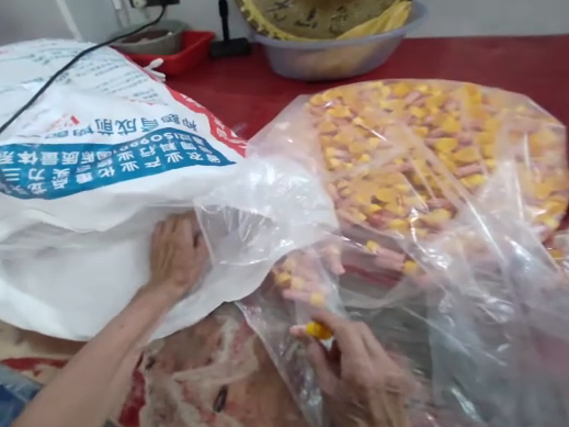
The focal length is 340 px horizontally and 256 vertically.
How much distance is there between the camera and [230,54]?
1.020 metres

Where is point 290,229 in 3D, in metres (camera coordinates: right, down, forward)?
(0.003, 0.024, 0.423)

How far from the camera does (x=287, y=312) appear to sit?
0.420 meters

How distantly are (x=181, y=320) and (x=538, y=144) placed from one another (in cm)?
53.2

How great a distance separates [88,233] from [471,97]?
59.8cm

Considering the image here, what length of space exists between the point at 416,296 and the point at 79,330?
0.380 m

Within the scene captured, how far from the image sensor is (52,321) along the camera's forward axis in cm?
33.0

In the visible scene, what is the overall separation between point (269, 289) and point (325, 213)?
13.8 cm

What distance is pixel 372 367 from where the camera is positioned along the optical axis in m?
0.321

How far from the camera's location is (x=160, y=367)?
36.1 cm

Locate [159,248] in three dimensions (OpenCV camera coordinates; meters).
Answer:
(-0.159, 0.060, 0.418)

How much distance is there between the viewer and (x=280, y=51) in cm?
78.4

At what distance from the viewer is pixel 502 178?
49.5 centimetres

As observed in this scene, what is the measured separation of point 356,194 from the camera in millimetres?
534

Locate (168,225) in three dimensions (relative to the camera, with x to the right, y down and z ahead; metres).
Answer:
(-0.155, 0.023, 0.441)

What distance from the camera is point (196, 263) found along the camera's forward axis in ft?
1.399

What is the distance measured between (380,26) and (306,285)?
0.775 metres
